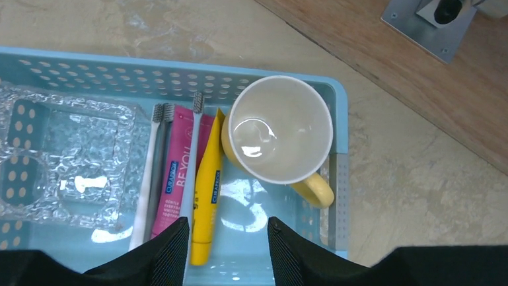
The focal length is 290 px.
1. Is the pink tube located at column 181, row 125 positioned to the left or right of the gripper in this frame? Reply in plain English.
Confirmed: left.
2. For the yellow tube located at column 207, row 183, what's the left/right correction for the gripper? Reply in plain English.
Just about 20 mm left.
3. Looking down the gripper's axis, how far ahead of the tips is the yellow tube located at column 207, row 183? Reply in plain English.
The yellow tube located at column 207, row 183 is 94 mm ahead.
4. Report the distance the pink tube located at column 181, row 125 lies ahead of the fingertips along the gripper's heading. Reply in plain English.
The pink tube located at column 181, row 125: 147 mm.
